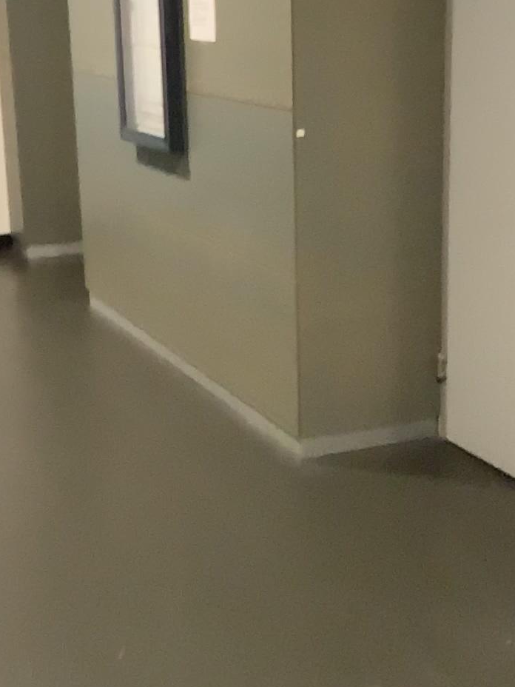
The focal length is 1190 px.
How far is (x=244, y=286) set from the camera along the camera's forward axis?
3.86 meters

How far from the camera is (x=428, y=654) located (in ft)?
8.76

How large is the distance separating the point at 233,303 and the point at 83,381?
2.75 feet

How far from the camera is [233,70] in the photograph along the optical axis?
368 cm

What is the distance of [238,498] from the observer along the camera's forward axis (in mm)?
3502

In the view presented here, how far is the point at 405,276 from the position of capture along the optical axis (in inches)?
145

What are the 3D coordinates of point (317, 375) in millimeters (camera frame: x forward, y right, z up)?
(3618, 179, -97)

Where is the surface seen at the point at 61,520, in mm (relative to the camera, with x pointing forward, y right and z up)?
(3359, -548, -492)

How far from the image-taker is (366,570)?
3.05 meters

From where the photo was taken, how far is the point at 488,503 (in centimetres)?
340

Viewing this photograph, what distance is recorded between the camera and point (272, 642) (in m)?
2.73

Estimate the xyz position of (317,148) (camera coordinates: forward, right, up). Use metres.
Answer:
(3.43, 0.17, 0.57)

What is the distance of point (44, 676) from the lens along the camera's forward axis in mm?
2604
